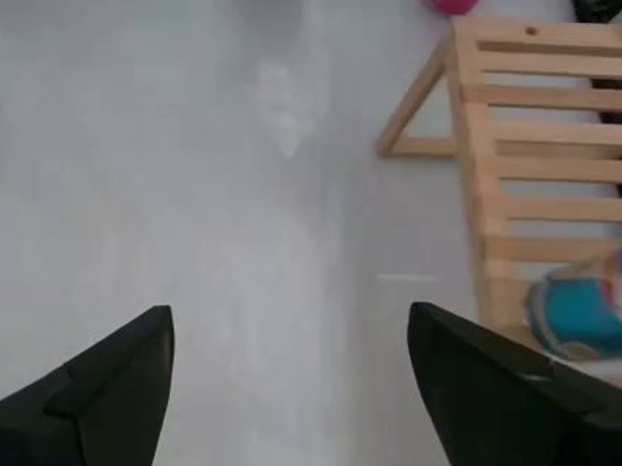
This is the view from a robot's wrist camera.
Give me the side offset to the blue Red Bull can, measured from the fingertips.
14.8 centimetres to the right
Would the gripper still be short of the blue Red Bull can after advancing 12 centimetres in the direction it points? Answer yes or no.
no
